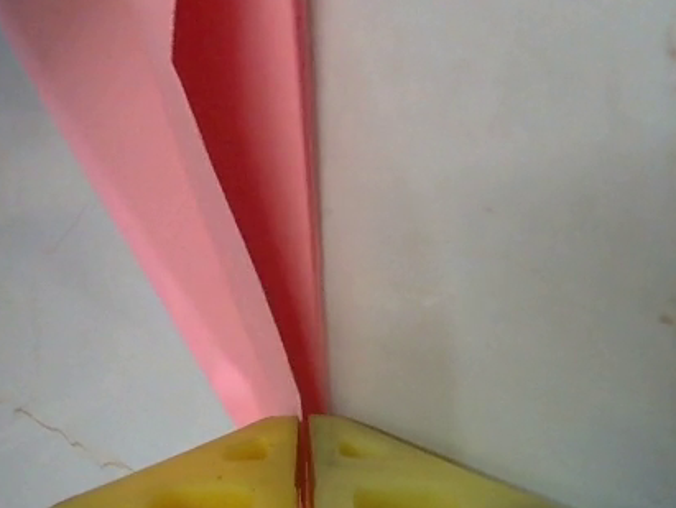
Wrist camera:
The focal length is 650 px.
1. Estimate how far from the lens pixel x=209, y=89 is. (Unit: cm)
9.3 cm
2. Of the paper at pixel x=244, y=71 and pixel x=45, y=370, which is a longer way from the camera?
pixel x=45, y=370
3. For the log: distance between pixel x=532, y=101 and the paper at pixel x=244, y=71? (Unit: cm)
4.1 cm
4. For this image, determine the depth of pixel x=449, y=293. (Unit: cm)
7.7 cm
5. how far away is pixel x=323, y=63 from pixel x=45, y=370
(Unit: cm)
12.1 cm
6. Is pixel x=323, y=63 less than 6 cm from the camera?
no
